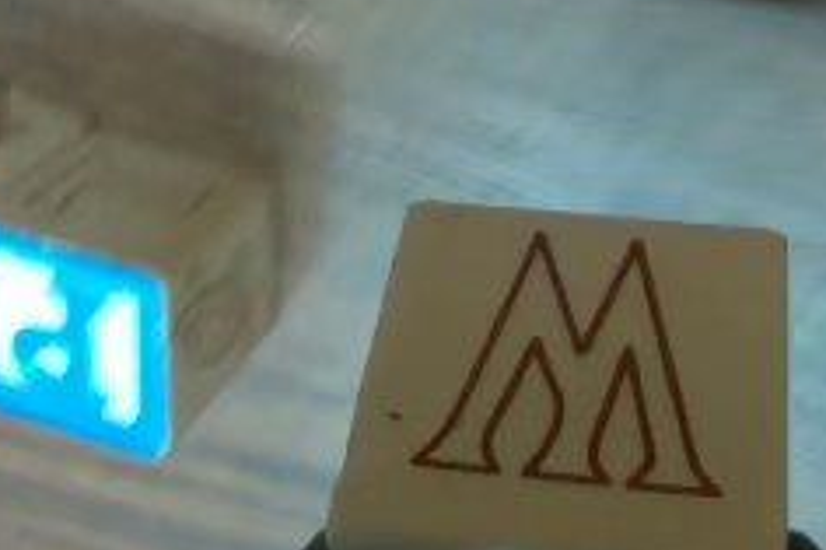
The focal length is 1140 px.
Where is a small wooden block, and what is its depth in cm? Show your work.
Location: (558, 509)
Edges: (351, 437), (787, 474)
Apparent span = √((787 - 351)² + (474 - 437)²) = 438 px
True span ≈ 3.3 cm
Depth = focal length · true span / apparent span = 1140 · 3.3 / 438 = 8.6 cm
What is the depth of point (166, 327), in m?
0.142
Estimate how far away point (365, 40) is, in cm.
15.0
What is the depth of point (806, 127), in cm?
13.9
